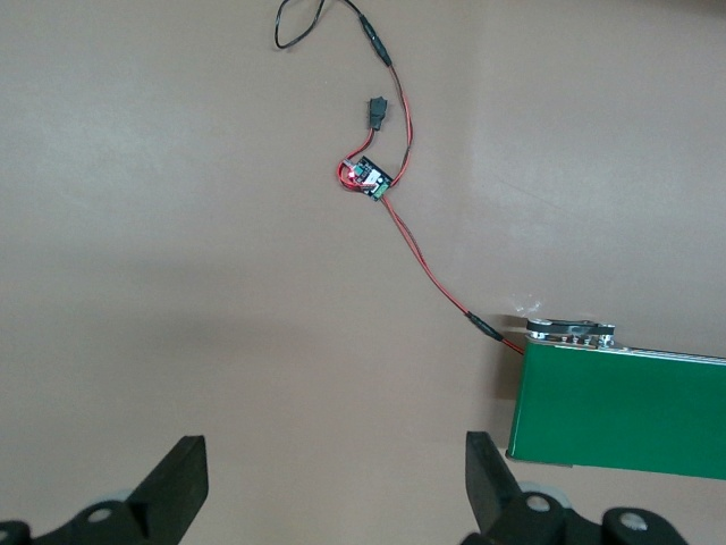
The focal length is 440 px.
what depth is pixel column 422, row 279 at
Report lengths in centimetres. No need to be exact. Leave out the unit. 58
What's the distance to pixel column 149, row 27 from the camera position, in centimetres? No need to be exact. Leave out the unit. 53
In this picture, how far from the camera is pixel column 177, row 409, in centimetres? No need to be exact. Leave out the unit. 60
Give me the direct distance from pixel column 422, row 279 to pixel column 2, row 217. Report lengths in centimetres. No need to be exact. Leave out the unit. 55
